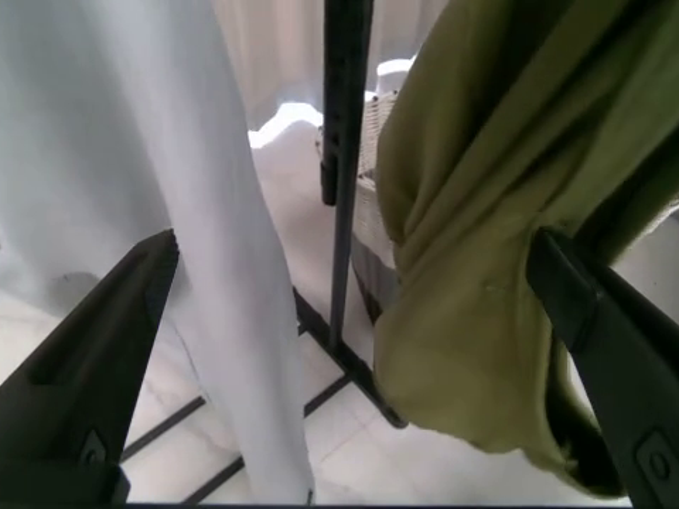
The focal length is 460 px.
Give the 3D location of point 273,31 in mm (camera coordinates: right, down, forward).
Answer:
(-168, -564, 1157)

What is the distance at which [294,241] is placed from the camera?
3.664ft

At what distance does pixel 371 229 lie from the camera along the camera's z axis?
64.5 centimetres

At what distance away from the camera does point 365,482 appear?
0.806m

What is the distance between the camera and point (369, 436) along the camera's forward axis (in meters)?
0.853

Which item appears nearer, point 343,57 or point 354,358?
point 343,57

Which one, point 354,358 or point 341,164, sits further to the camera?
point 354,358

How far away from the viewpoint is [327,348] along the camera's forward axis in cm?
94.4

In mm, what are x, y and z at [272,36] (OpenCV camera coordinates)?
(-172, -556, 1162)

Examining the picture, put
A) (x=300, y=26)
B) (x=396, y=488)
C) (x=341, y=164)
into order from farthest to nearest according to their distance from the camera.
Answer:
(x=300, y=26) > (x=396, y=488) > (x=341, y=164)

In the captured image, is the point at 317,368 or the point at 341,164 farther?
the point at 317,368

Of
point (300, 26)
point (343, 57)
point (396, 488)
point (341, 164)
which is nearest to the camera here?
point (343, 57)

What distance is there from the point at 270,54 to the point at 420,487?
1064mm

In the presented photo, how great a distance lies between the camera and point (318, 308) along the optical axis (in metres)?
0.999

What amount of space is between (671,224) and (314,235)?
3.011ft

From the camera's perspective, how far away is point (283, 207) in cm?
118.5

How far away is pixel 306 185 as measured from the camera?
1.234m

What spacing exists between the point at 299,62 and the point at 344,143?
88.8 cm

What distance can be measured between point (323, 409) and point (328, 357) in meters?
0.108

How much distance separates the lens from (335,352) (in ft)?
3.051

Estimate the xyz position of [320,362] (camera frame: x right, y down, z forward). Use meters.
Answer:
(-0.040, 0.219, 0.931)

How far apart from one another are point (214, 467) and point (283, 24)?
1030 millimetres

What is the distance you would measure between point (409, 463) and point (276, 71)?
102.3 centimetres
